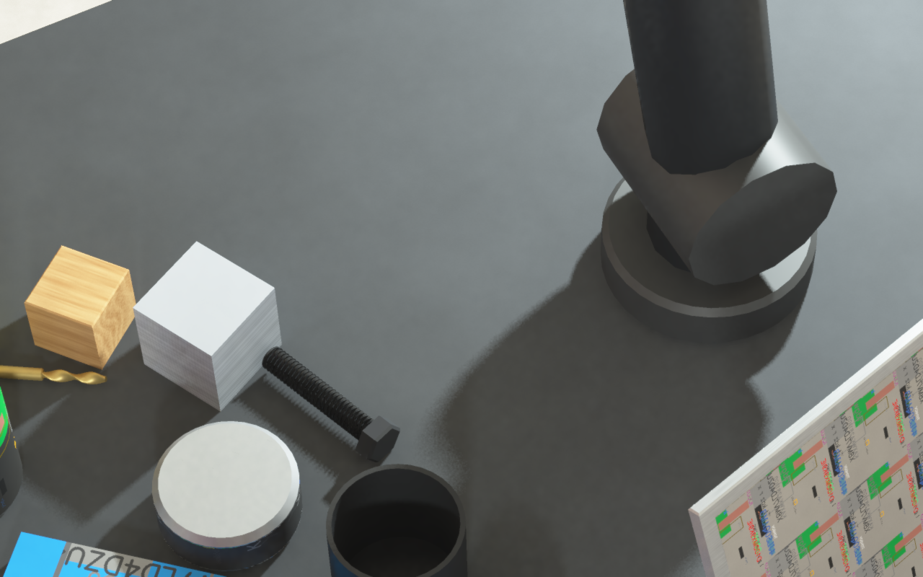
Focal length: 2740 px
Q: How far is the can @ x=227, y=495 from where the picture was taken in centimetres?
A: 157 centimetres
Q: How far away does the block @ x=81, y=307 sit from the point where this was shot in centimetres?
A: 163 centimetres
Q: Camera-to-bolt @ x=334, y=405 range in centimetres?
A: 162 centimetres
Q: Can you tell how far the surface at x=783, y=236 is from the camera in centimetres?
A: 161 centimetres
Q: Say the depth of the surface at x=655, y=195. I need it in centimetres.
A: 160 centimetres
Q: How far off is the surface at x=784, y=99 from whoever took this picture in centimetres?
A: 177 centimetres
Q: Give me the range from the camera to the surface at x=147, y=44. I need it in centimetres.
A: 181 centimetres
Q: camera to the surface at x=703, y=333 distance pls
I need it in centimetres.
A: 165 centimetres
